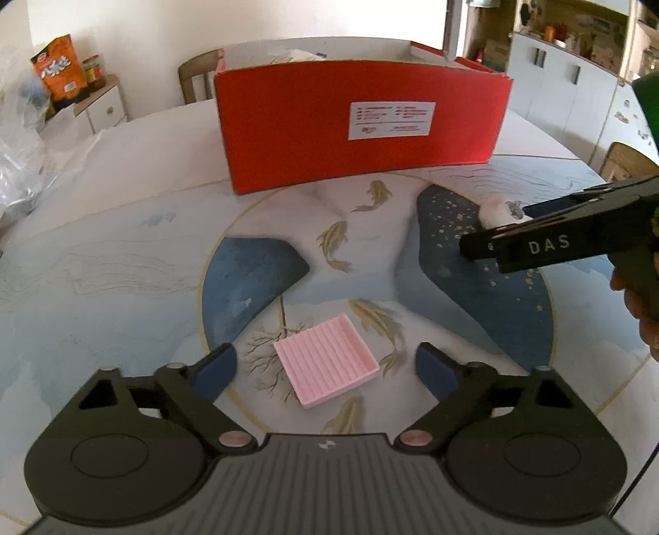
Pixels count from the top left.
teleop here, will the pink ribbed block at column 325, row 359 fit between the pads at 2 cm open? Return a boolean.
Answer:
false
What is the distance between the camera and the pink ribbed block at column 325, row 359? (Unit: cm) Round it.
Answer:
15 cm
